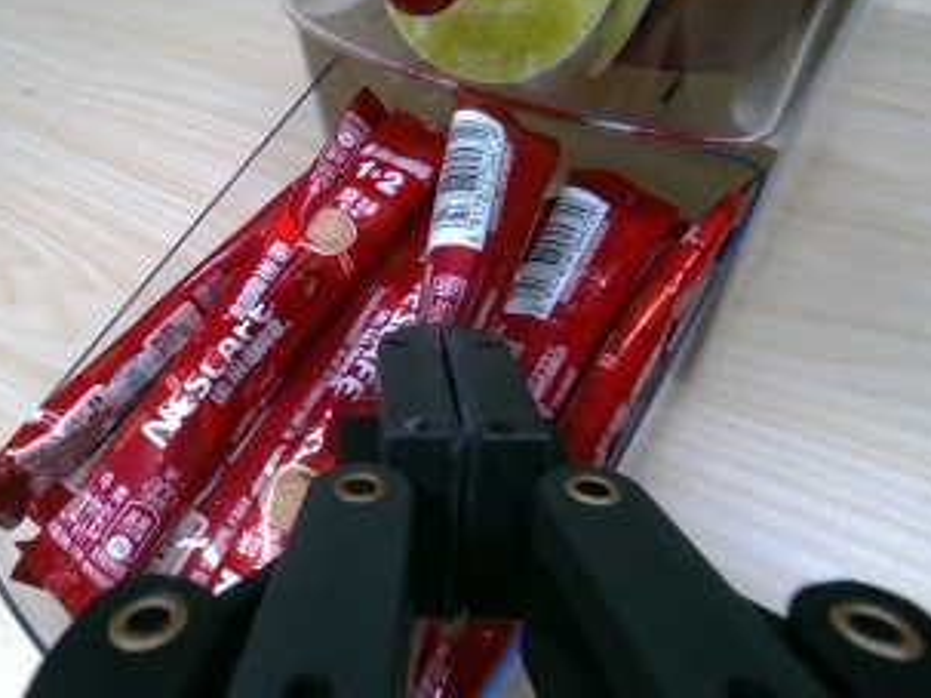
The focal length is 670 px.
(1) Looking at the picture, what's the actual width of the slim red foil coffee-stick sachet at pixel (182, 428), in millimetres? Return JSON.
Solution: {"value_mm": 22}
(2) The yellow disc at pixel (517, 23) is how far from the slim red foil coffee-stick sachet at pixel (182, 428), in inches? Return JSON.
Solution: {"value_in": 4.3}
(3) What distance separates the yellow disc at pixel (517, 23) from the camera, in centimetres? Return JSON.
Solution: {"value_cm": 13.2}
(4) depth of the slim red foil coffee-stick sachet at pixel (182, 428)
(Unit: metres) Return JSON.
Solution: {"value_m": 0.145}
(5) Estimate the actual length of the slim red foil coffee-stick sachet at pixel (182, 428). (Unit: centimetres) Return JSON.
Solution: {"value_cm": 14.7}
